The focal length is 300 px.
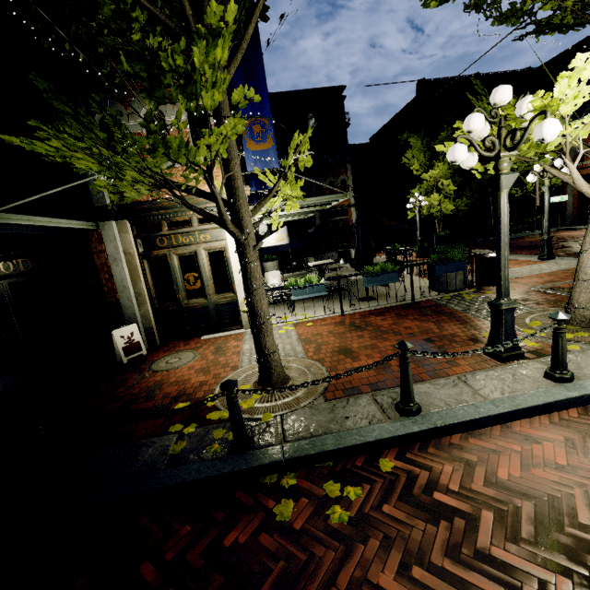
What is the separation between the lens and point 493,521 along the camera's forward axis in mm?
2305

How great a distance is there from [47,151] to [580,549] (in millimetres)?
5110

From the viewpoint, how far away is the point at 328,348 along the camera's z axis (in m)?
5.83

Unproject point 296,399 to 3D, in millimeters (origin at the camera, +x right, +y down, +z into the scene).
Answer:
(19, 1462, 4121)

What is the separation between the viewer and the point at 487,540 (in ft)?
7.13

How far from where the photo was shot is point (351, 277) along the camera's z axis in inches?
330

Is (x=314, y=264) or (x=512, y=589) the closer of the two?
(x=512, y=589)

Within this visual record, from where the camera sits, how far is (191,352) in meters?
6.68

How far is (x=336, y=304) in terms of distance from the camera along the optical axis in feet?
29.4

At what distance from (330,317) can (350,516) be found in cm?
548

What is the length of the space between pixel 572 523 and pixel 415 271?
11126mm

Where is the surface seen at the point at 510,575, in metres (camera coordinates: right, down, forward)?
(1.43, 1.86, 1.95)

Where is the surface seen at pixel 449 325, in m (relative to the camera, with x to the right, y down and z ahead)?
(3.16, 0.63, 6.04)

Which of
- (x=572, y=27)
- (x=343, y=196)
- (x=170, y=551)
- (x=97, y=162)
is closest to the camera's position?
(x=170, y=551)

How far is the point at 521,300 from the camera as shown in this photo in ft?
22.6

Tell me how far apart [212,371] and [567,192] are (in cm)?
2892

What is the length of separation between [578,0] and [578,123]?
2705mm

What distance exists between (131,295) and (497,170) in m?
7.55

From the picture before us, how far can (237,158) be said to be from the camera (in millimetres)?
4223

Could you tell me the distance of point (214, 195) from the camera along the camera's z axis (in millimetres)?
3402

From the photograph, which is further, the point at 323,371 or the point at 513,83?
the point at 513,83

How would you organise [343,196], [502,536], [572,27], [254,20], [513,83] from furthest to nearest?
[513,83] → [343,196] → [572,27] → [254,20] → [502,536]
